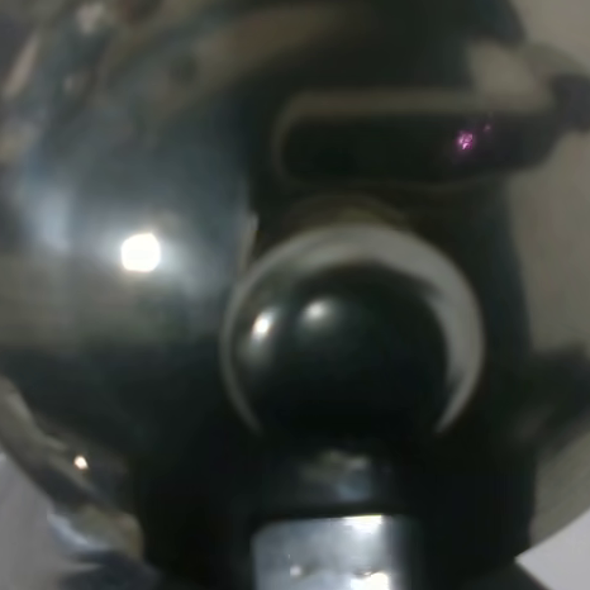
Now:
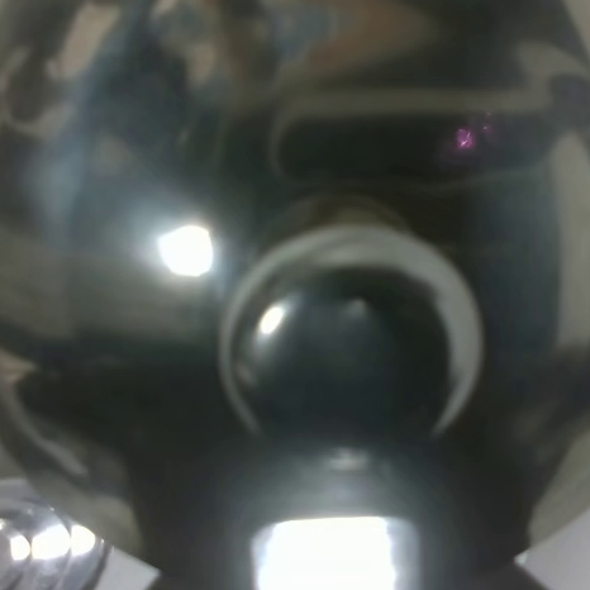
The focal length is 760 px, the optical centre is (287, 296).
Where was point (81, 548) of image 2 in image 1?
hidden
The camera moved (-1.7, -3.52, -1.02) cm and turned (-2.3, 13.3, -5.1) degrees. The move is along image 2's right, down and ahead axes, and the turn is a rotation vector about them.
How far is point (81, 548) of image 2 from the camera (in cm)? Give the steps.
Same point in image 1: hidden, so can't triangulate
Depth by eye ≈ 25.5 cm
